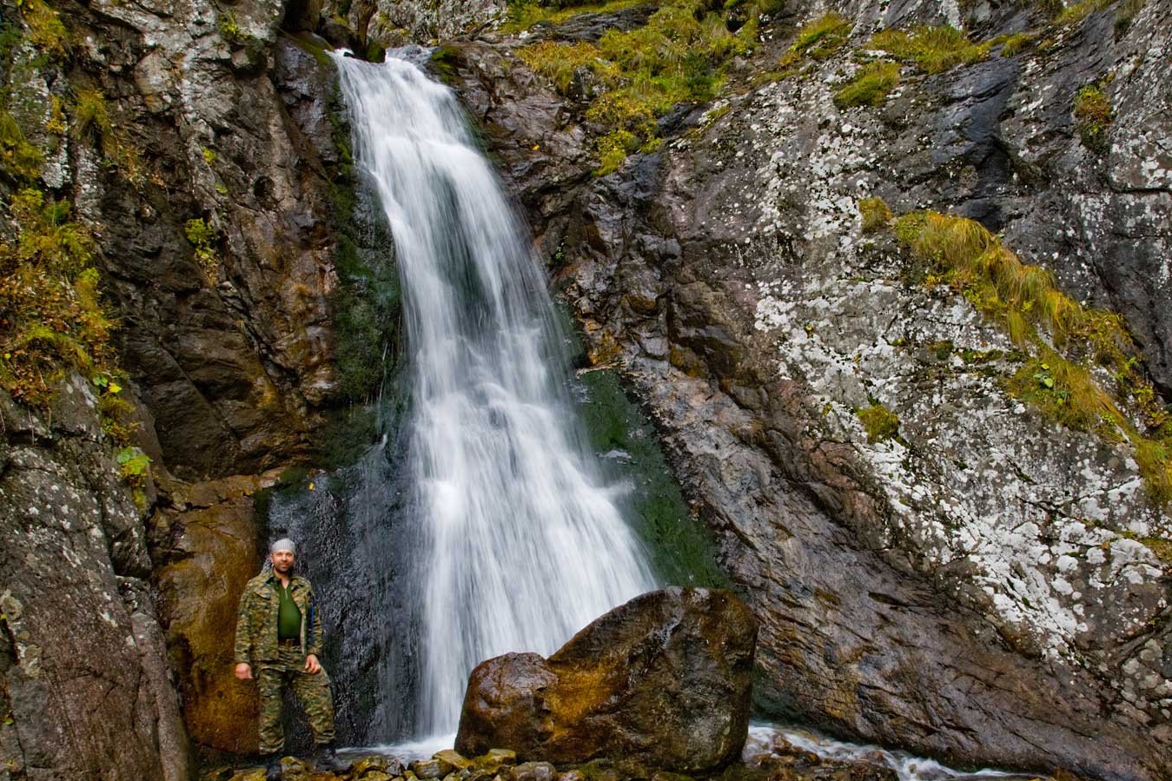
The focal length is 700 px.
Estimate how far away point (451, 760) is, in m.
5.48
